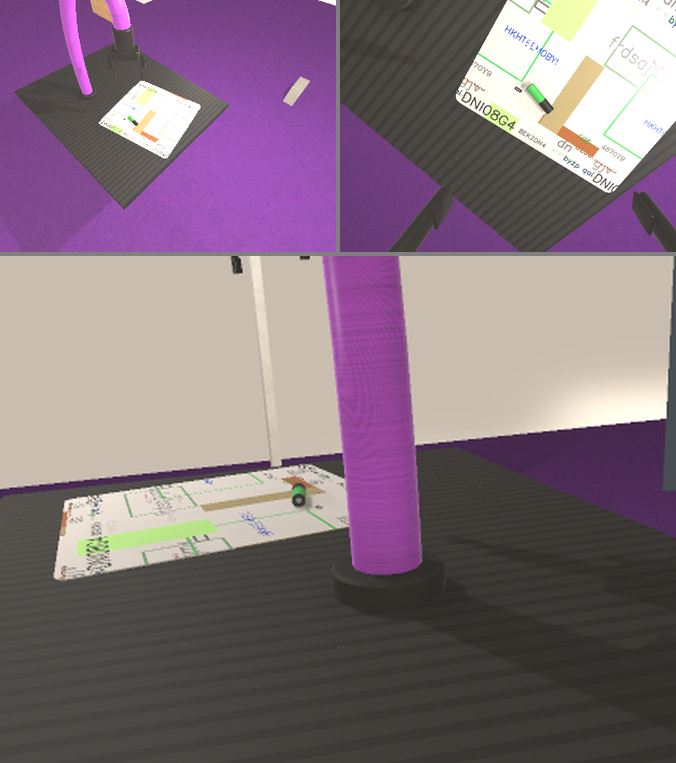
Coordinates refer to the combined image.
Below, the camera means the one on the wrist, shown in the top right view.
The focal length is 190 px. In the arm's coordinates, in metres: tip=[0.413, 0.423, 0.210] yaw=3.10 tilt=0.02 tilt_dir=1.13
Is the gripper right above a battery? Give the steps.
Battery: pixel (540, 98)
Where the gripper would land: (543, 97)
Offset right in the image ≈ -0.006 m
Offset up in the image ≈ -0.001 m
Image right, in the arm's axes = (cos(yaw), sin(yaw)) = (cos(3.10), sin(3.10)) = (-0.999, 0.042)
Image up, in the arm's axes = (-sin(yaw), cos(yaw)) = (-0.042, -0.999)
Move = offset right × image right + offset up × image up = -0.006 × (-0.999, 0.042) + (-0.001) × (-0.042, -0.999) = (0.006, 0.001) m
New position = tip + move = (0.413, 0.423) + (0.006, 0.001) = (0.419, 0.424) m
Length of the move = √(0.006² + 0.001²) = 0.006 m
Lined up (within 0.02 m)? 0.006 < 0.02, so yes
